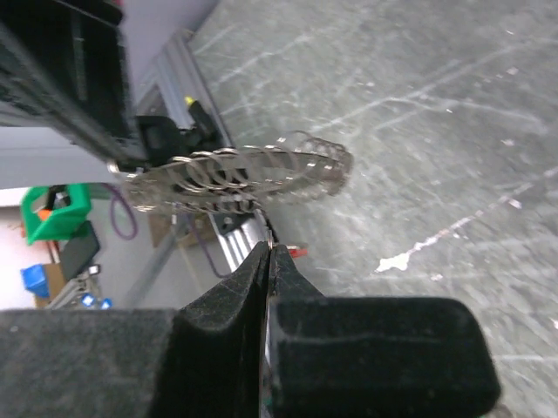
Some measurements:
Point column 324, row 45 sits 452 mm from the camera.
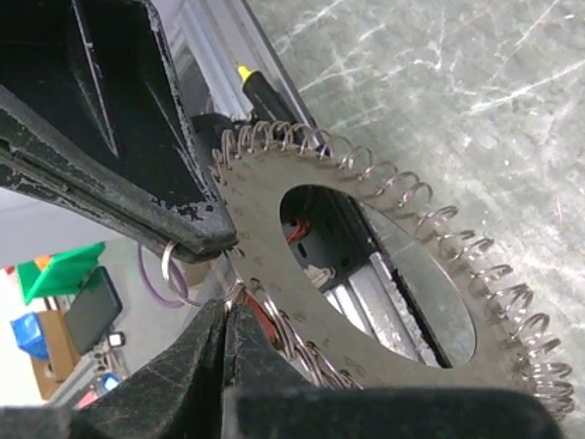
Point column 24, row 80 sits 146 mm from the camera.
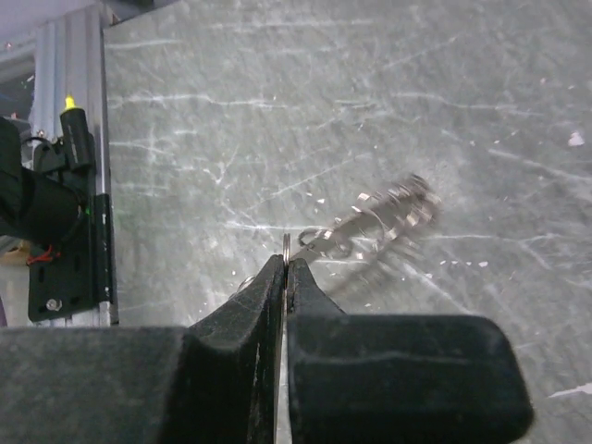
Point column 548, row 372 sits 260 mm from the camera.
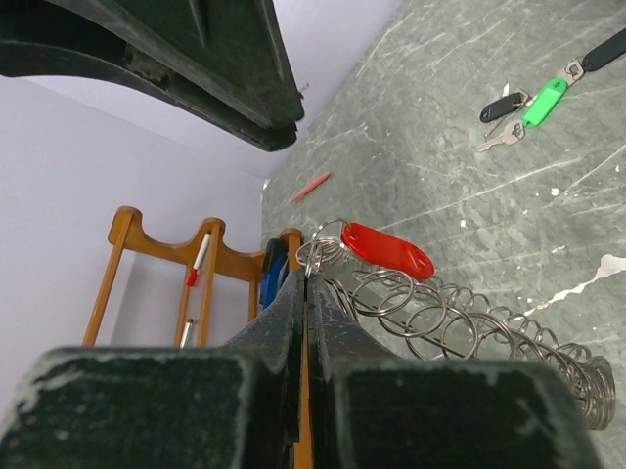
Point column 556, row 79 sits 358 mm from the camera.
